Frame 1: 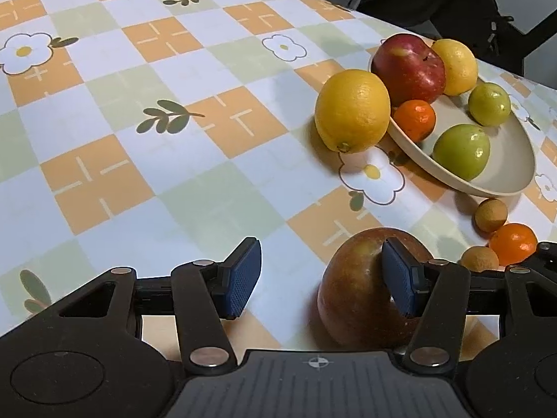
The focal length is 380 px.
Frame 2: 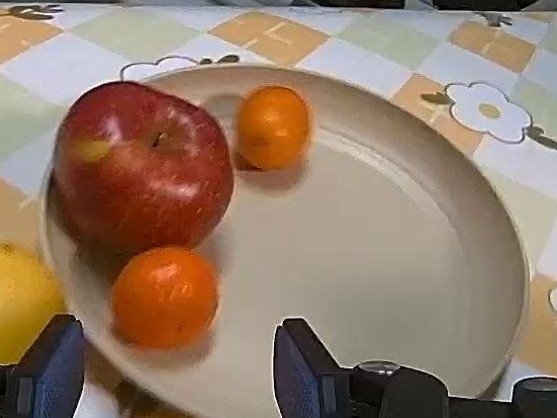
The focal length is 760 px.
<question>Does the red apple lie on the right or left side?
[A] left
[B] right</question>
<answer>A</answer>
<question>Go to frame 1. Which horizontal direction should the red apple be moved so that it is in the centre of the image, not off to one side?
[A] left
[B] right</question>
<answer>A</answer>
